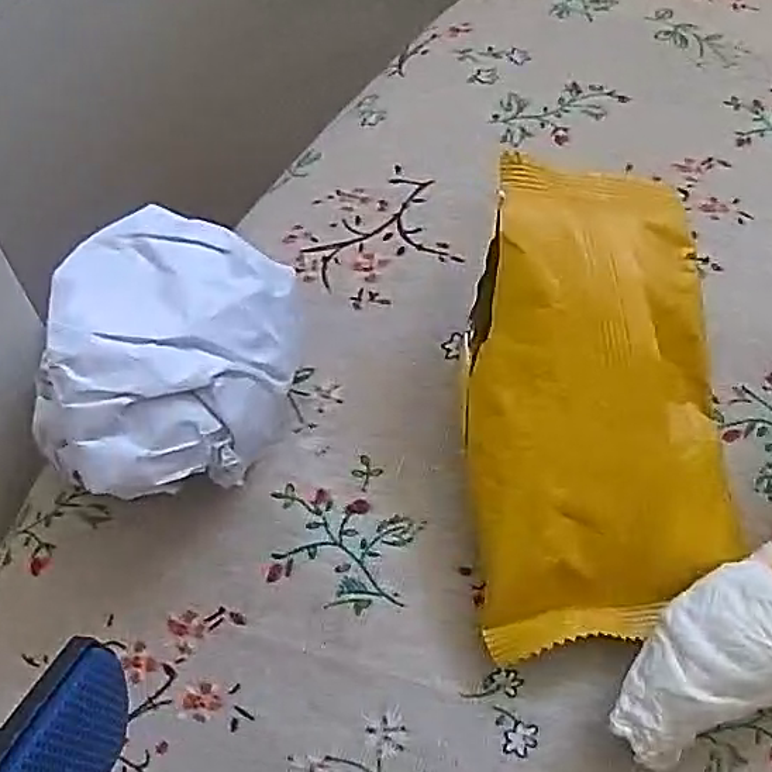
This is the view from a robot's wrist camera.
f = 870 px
**Question:** Is the yellow wrapper narrow enough for a parallel gripper with a 3.1 cm stroke? True or false?
**Answer:** false

**Question:** Left or right: in which direction does the yellow wrapper need to move to be horizontally centred, with the camera kept still?
**Answer:** left

